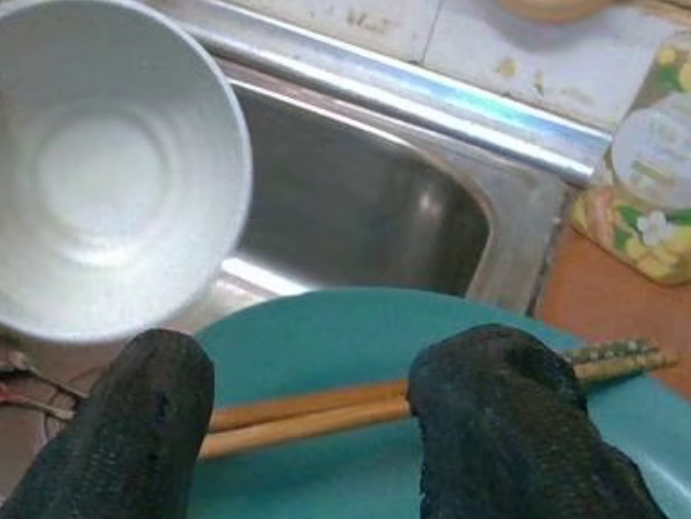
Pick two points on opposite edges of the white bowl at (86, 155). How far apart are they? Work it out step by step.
Actual size ~ 17.6 cm
Edge pixels: (35, 336), (130, 3)
Size in pixels = sqrt((130 - 35)**2 + (336 - 3)**2) = 346 px
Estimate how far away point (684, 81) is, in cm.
37.6
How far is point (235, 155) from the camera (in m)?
0.380
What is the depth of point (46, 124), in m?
0.404
